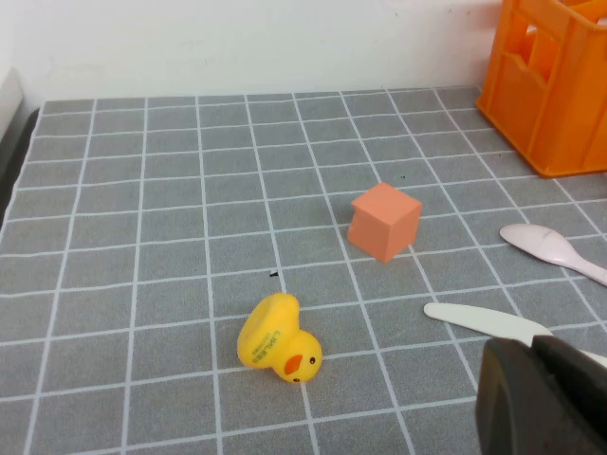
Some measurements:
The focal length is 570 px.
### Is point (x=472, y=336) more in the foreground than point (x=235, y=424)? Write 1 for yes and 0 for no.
0

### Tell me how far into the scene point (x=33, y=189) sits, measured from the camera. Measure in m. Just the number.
0.463

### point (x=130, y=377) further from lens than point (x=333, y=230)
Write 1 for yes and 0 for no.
0

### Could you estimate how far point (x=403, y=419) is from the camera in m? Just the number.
0.313

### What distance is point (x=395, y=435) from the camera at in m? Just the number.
0.306

